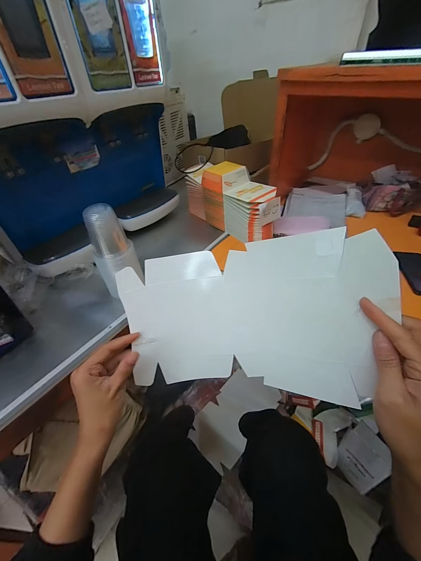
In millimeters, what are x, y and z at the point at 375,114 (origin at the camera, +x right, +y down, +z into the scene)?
(579, -583, 848)

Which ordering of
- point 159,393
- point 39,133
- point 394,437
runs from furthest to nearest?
point 159,393 > point 39,133 > point 394,437

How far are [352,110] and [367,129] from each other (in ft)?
0.292

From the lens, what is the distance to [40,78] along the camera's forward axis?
453 mm

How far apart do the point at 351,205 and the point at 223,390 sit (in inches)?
31.19

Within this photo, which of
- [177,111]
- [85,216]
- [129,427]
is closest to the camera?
[85,216]

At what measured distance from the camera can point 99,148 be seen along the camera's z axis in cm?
69.0

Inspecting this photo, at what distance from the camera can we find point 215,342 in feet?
1.095

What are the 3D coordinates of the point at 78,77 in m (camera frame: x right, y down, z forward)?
(-0.276, -0.426, 0.504)

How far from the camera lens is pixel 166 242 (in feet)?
2.892

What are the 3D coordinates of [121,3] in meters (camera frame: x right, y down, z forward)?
(-0.190, -0.590, 0.514)

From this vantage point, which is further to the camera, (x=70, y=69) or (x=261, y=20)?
(x=261, y=20)

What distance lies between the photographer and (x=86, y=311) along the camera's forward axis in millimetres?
574

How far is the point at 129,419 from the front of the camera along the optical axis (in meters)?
0.692

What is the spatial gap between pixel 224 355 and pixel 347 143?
1028mm

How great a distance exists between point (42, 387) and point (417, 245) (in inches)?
40.11

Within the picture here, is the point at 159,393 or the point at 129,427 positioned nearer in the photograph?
the point at 129,427

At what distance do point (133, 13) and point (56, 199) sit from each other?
464 millimetres

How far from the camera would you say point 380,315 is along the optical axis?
0.706ft

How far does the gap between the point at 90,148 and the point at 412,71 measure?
0.791 metres

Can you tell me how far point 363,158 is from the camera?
3.083 feet

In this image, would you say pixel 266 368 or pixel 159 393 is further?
pixel 159 393

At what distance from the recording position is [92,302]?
595mm
